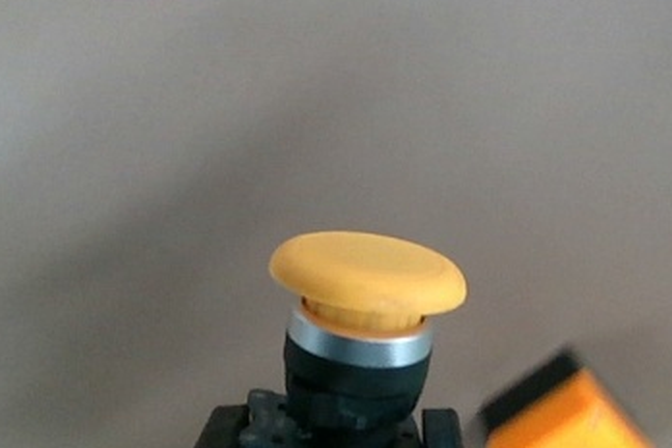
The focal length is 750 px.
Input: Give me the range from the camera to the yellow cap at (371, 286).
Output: approx. 5.4in
